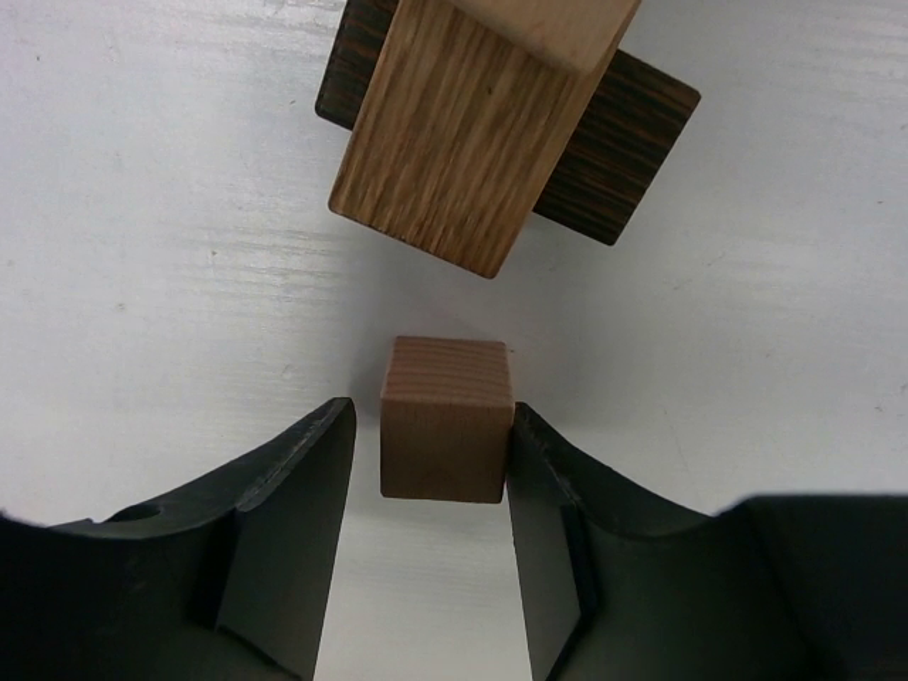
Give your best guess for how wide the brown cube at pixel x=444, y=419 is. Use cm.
3.0

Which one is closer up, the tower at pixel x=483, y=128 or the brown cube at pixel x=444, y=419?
tower

